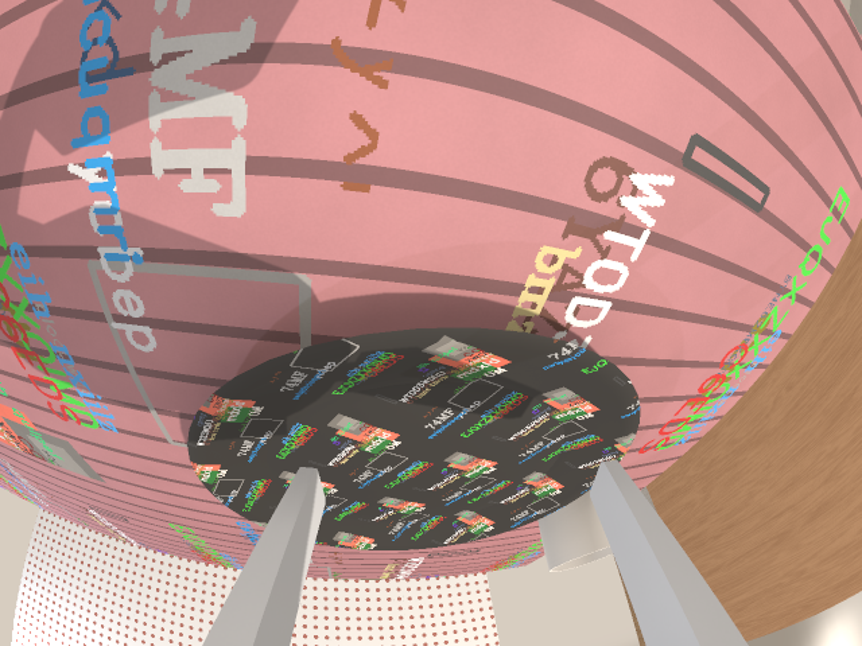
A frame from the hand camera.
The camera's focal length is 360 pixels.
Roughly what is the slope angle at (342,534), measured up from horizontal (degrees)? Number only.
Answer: 21
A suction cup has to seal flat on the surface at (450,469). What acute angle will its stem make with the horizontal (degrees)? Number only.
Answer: 90
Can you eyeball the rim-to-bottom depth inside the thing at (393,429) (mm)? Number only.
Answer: 11
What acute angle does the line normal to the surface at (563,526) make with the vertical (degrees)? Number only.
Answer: 88
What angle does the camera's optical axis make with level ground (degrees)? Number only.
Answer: 49
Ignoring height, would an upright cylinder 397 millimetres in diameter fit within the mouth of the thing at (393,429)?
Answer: No.
